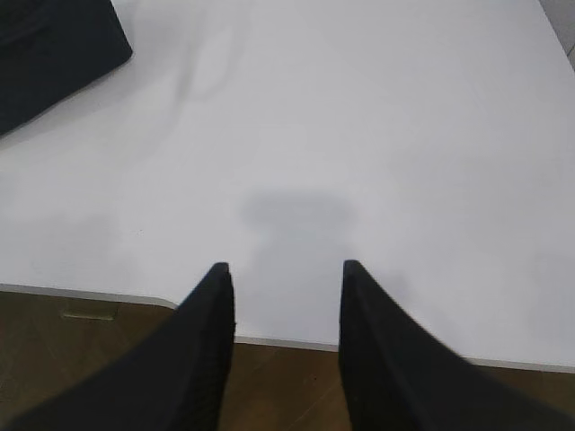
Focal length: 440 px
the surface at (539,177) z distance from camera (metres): 0.47
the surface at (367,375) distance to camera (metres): 0.09
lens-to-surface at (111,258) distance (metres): 0.38
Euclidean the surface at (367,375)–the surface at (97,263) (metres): 0.34
